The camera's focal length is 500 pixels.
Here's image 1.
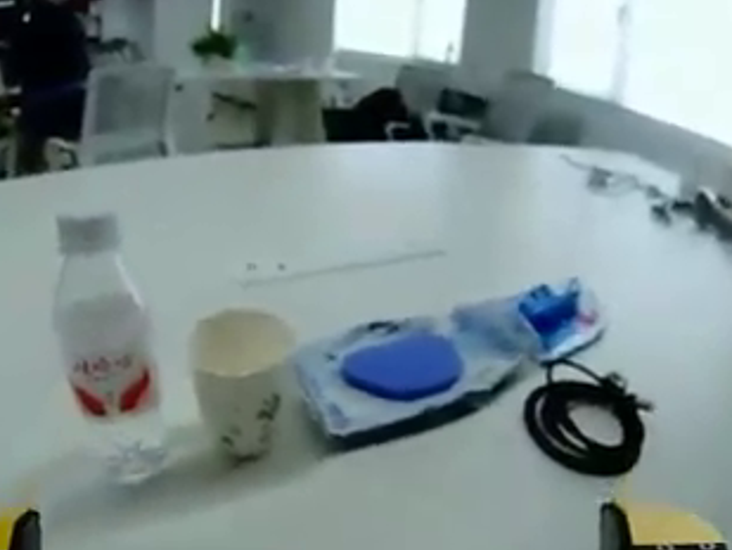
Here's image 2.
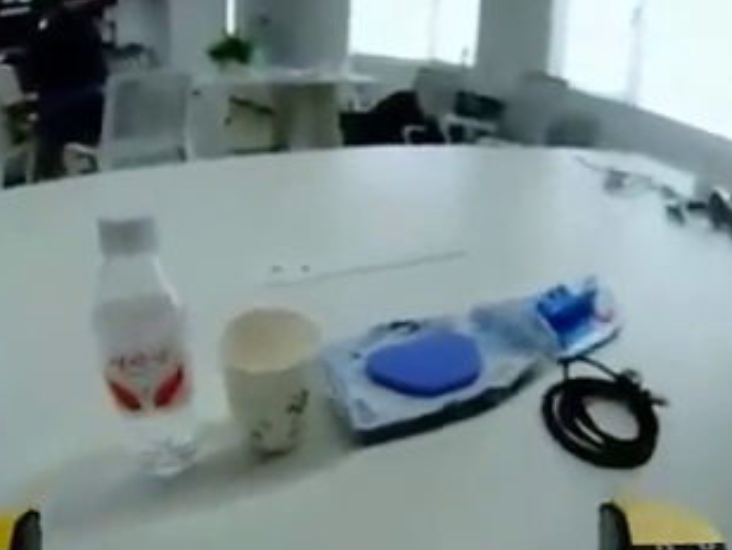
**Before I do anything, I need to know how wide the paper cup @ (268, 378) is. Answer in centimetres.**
5 cm

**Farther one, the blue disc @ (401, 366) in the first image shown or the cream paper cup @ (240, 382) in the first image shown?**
The blue disc

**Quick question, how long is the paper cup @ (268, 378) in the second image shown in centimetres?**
10 cm

